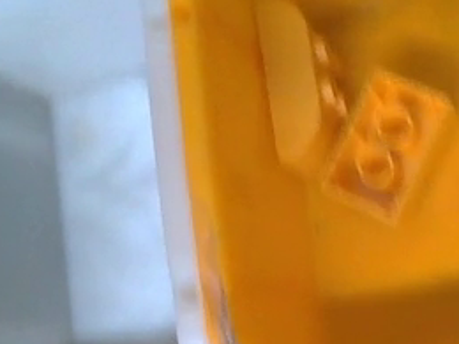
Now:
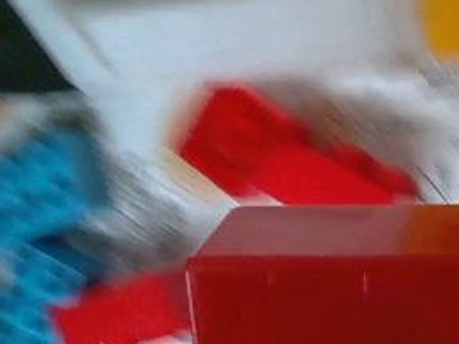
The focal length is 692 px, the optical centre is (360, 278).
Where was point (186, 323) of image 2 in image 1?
out of view
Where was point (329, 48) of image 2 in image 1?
out of view
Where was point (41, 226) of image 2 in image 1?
out of view
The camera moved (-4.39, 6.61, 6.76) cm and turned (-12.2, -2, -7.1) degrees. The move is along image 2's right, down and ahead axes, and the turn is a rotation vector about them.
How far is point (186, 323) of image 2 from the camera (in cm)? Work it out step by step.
Match in image 1: out of view, so can't triangulate
Estimated depth ≈ 23.9 cm
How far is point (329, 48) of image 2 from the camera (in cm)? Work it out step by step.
Match in image 1: out of view, so can't triangulate
Estimated depth ≈ 20.1 cm
